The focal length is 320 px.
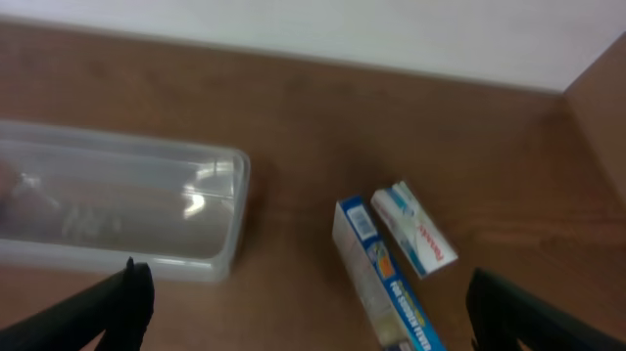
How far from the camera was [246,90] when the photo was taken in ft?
1.76

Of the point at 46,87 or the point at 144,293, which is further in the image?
the point at 46,87

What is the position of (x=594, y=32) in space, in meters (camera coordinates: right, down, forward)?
(0.472, -0.240, 0.534)

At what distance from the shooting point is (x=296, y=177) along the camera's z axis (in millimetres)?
456

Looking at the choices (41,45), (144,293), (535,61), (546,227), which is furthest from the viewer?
(535,61)

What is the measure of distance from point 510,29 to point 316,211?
45.3cm

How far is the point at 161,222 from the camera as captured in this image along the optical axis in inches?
15.50

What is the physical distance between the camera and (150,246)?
1.231ft

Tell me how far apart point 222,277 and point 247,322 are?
5.6 centimetres

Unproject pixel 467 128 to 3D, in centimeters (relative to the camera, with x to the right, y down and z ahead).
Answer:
(27.0, -8.2, 55.5)

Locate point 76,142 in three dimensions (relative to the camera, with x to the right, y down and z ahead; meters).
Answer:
(-0.250, -0.035, 0.331)

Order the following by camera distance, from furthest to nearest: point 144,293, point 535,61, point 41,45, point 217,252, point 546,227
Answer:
point 535,61, point 41,45, point 546,227, point 217,252, point 144,293

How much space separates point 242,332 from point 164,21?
0.52m

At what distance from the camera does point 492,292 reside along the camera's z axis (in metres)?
0.08

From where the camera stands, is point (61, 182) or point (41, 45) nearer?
point (61, 182)

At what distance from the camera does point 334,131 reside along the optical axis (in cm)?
51.1

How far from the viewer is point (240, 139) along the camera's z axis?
1.575 ft

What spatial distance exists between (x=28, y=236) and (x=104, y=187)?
0.09 meters

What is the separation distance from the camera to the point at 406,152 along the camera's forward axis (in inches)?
19.98

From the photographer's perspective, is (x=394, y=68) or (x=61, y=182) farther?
(x=394, y=68)

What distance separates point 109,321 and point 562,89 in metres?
0.81

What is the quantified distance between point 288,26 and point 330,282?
0.42m

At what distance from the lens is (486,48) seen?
1.850ft
